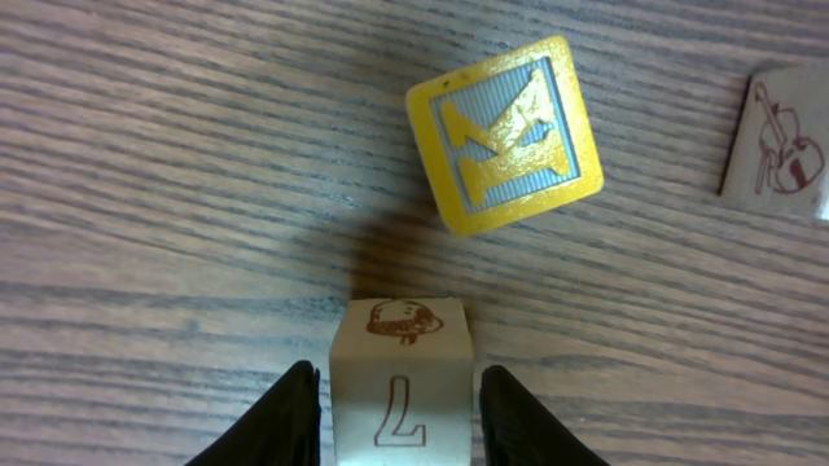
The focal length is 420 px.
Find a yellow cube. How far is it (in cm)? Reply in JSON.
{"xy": [496, 114], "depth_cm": 7.5}
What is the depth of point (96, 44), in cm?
10.1
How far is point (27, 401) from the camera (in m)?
0.124
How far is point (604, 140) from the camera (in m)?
0.105
